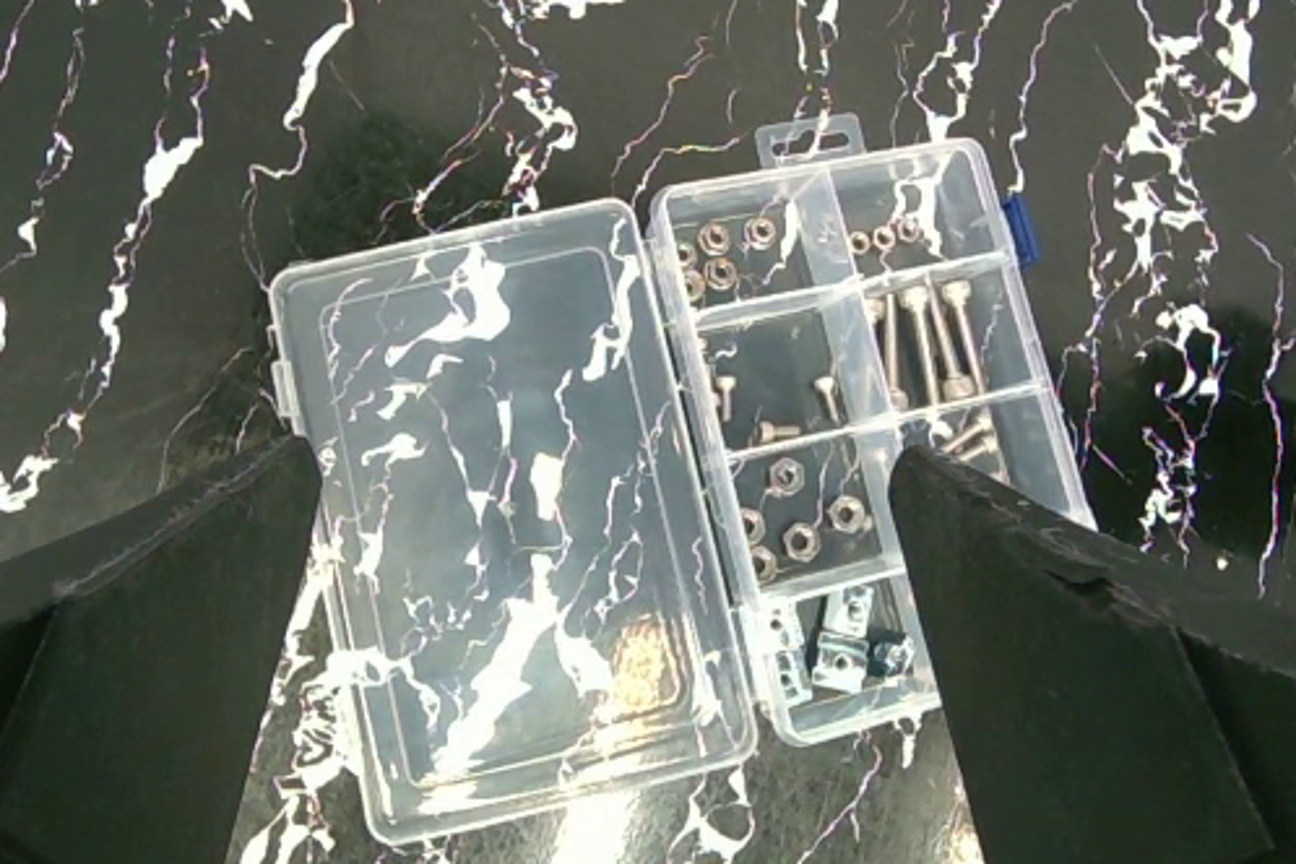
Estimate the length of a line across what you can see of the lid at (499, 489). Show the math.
True size: about 21.0 cm
Endpoints: (443, 234), (568, 798)
Apparent size = sqrt((568 - 443)^2 + (798 - 234)^2) = 578 px
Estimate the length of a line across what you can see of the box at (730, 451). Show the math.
True size: about 27.0 cm
Endpoints: (334, 562), (1043, 365)
Apparent size = sqrt((1043 - 334)^2 + (562 - 365)^2) = 736 px
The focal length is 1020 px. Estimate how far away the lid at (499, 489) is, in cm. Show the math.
Distance from the camera = focal length * true size / apparent size = 1020 * 21.0 / 578 = 37.1 cm
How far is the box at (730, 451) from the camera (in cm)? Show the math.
Distance from the camera = focal length * true size / apparent size = 1020 * 27.0 / 736 = 37.4 cm
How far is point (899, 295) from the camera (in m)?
0.41
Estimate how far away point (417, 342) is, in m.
0.38
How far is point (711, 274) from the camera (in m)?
0.40
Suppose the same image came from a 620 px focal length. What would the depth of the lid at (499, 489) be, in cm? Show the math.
Distance from the camera = focal length * true size / apparent size = 620 * 21.0 / 578 = 22.5 cm
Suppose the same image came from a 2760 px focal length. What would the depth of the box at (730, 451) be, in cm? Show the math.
Distance from the camera = focal length * true size / apparent size = 2760 * 27.0 / 736 = 101.2 cm
